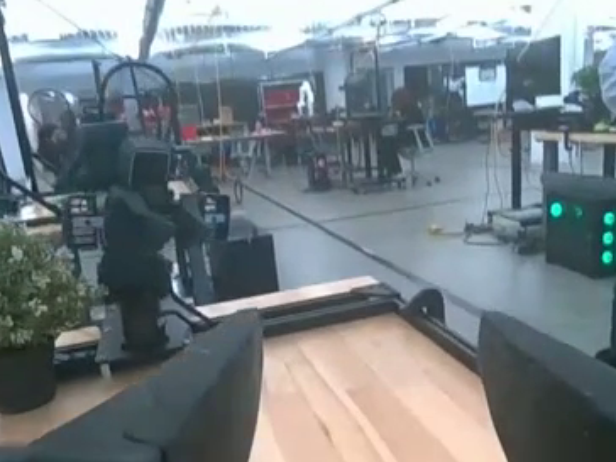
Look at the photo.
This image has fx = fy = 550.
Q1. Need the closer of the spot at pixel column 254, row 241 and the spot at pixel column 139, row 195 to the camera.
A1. The spot at pixel column 139, row 195

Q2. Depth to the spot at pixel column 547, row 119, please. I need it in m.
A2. Approx. 3.47 m

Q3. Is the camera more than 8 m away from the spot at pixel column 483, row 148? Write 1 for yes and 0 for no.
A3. 0

